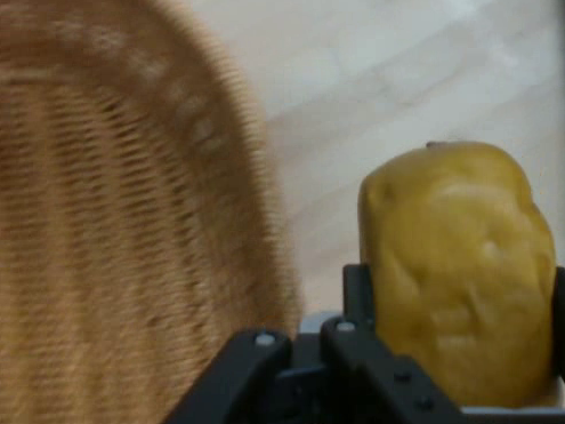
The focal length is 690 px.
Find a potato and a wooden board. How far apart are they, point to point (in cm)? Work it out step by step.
Potato: pixel (459, 268), depth ≈ 15.4 cm
Wooden board: pixel (408, 29), depth ≈ 35.4 cm
Difference across the image ≈ 9.6 cm
Depth difference = 35.4 - 15.4 = 20.0 cm
Total distance = sqrt(difference across the image^2 + depth difference^2) = sqrt(9.6^2 + 20.0^2) = 22.2 cm
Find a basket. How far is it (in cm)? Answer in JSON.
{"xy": [101, 246], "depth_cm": 33.2}
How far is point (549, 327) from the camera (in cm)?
15.6
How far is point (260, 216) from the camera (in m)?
0.272
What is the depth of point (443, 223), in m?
0.157
